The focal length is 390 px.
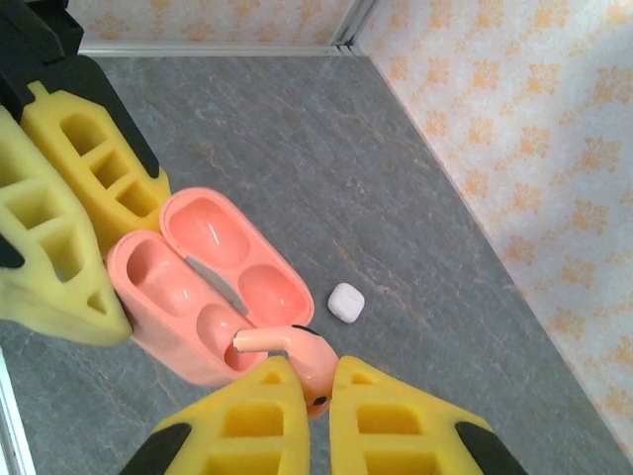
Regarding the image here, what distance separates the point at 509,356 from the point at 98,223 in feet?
2.115

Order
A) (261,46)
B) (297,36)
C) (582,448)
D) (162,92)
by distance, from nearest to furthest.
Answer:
(162,92) → (582,448) → (261,46) → (297,36)

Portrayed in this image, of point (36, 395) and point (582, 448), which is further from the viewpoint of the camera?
point (582, 448)

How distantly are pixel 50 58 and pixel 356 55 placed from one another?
79.3cm

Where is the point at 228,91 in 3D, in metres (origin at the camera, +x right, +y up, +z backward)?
(-0.144, 0.224, -0.604)

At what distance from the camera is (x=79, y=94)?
4.21 inches

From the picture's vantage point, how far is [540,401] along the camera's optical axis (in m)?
0.592

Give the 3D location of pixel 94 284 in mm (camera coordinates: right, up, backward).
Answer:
(-61, -13, -103)

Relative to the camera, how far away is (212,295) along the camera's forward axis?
12.4 centimetres

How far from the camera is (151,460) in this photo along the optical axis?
5.5 centimetres

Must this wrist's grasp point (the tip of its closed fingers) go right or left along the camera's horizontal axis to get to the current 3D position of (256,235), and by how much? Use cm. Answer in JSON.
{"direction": "left", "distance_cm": 2.0}

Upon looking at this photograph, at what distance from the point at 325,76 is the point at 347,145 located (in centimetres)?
16.2

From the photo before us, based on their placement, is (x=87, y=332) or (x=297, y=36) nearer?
(x=87, y=332)

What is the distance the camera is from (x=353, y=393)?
0.074m

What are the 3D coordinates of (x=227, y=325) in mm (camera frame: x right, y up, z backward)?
(-30, -30, -127)

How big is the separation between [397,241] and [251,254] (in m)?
0.512

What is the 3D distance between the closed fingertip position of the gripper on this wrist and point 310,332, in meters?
0.011

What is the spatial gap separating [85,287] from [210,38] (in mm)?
713

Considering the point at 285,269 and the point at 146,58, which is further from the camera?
the point at 146,58

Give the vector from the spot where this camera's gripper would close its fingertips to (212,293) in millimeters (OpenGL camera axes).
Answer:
(-35, 16, -31)

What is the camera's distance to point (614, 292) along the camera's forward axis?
587mm

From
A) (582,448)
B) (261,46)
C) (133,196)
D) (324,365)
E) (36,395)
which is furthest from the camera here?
(261,46)

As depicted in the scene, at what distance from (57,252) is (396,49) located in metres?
0.809

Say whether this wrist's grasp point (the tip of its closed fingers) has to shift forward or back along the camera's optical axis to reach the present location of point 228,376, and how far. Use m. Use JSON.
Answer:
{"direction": "forward", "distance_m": 0.026}

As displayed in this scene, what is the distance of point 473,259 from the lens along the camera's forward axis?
2.205 feet

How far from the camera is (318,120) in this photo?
66.2 cm

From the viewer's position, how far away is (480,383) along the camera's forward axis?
0.557 m
